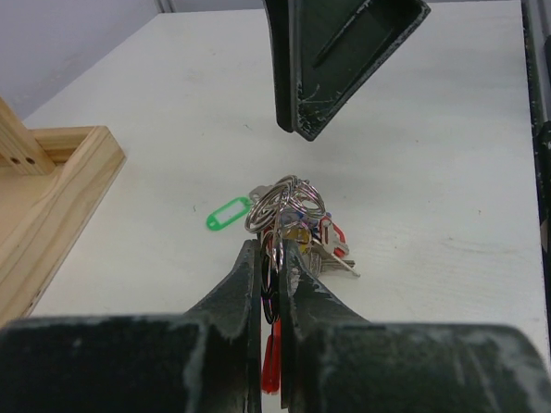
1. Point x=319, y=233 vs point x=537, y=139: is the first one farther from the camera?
Nope
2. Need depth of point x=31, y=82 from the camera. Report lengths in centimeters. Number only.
60.2
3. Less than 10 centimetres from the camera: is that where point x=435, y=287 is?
Nope
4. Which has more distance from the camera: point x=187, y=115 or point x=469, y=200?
point x=187, y=115
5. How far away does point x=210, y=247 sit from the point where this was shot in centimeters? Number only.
33.4
